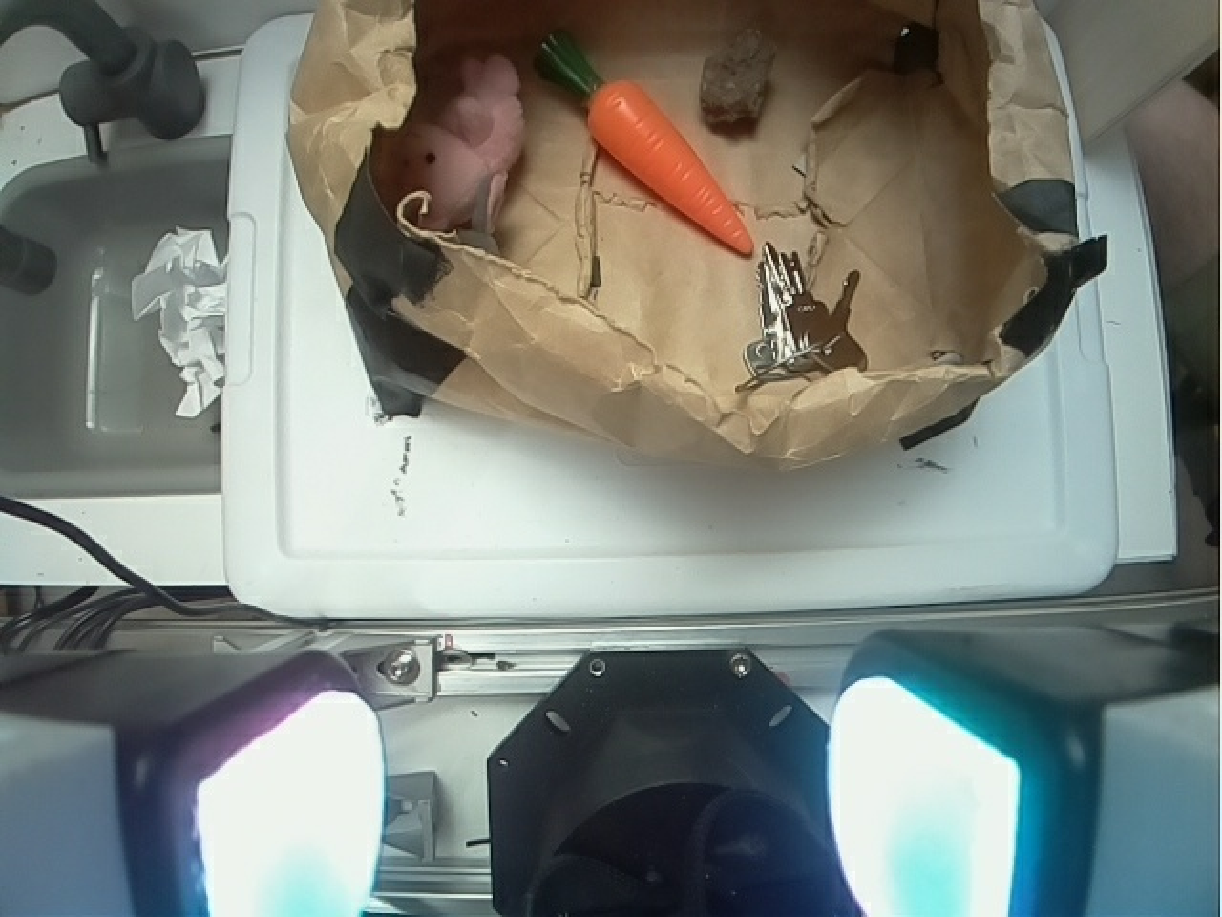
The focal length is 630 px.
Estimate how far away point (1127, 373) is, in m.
0.284
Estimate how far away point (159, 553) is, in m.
0.292
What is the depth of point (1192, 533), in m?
0.286
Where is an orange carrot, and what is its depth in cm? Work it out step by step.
Location: (631, 125)
Edges: (549, 35), (739, 253)
Apparent span = sqrt((739 - 549)**2 + (253 - 35)**2) = 289 px
Real span ~ 13.3 cm
Distance from the camera = focal length * real span / apparent span = 630 * 13.3 / 289 = 29.0 cm
